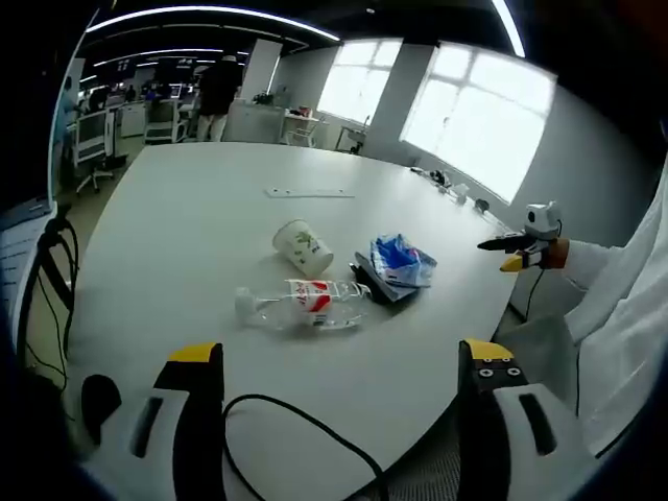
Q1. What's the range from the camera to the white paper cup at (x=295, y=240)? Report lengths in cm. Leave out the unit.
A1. 33.1

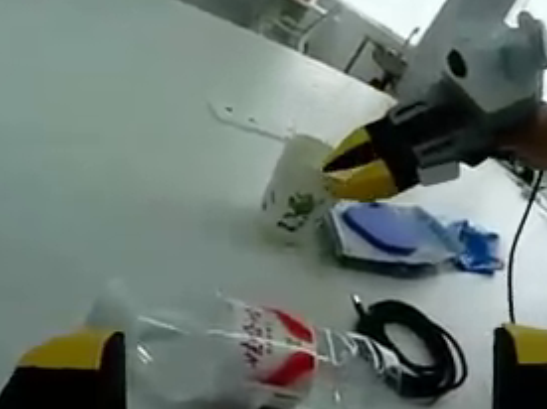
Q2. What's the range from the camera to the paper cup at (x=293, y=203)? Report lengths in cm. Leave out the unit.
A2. 34.9

